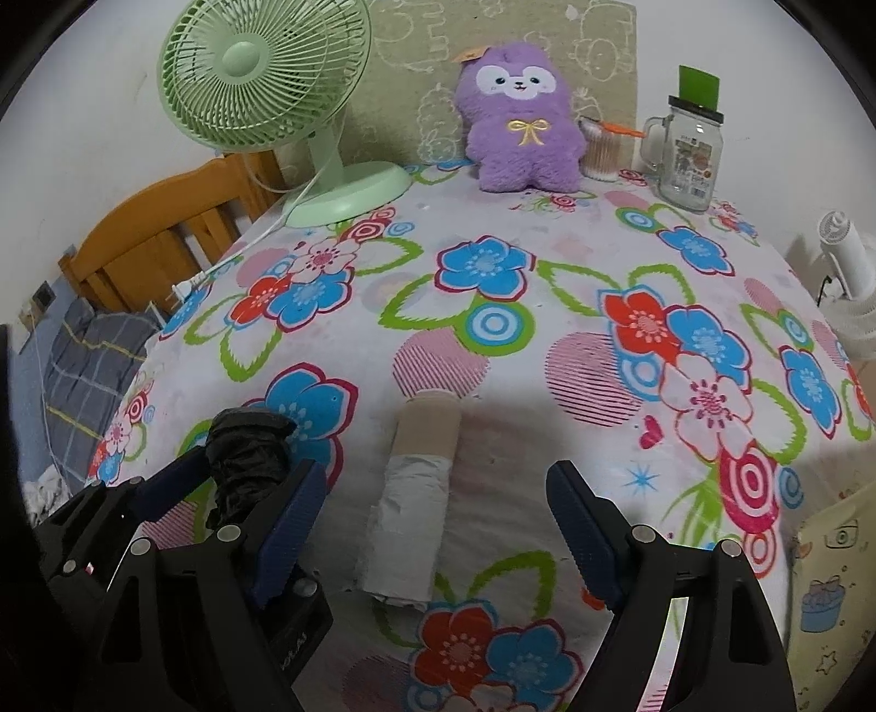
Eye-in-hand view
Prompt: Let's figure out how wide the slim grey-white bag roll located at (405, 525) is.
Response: Just about 2.7 cm.

